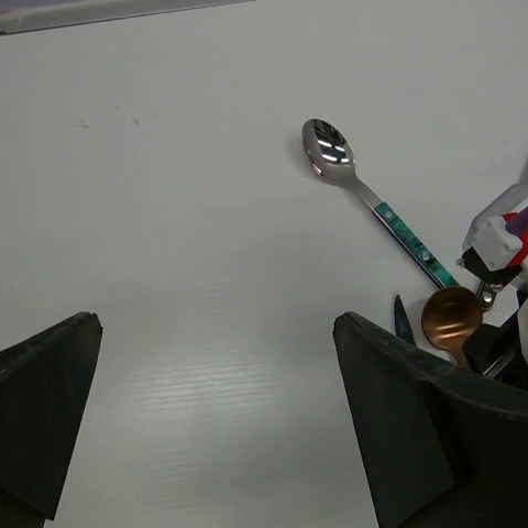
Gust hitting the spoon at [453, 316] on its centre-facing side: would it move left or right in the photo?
right

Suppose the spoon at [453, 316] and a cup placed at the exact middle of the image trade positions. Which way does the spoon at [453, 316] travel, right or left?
left

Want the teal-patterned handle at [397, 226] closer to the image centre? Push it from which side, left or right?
right

